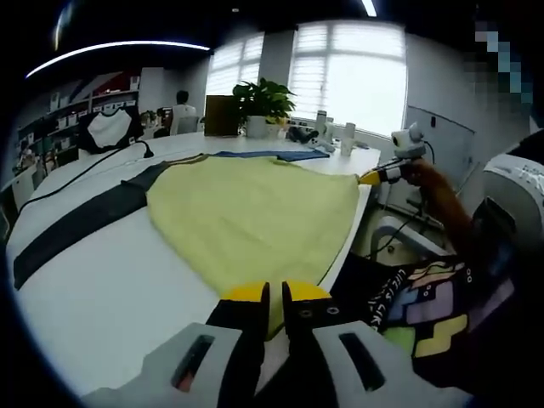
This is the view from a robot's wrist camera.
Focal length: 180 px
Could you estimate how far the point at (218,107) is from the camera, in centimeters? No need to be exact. Roughly 90 centimeters.
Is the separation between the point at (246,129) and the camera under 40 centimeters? nope
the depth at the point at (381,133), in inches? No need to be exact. That's 75 inches.
